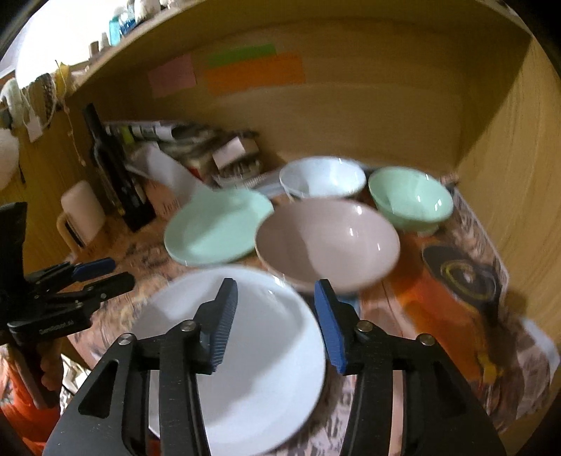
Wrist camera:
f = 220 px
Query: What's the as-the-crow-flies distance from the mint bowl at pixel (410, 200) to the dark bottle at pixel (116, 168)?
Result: 21.3 inches
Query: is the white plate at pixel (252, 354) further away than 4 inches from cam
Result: Yes
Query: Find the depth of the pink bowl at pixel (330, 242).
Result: 11.1 inches
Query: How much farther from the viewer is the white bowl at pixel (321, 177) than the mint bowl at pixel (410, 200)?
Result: 2.8 inches
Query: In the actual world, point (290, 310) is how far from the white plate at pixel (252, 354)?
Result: 2.1 inches
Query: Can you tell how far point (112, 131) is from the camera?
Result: 13.6 inches
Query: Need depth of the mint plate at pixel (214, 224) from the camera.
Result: 13.9 inches
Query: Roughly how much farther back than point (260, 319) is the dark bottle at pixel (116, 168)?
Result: 4.7 inches
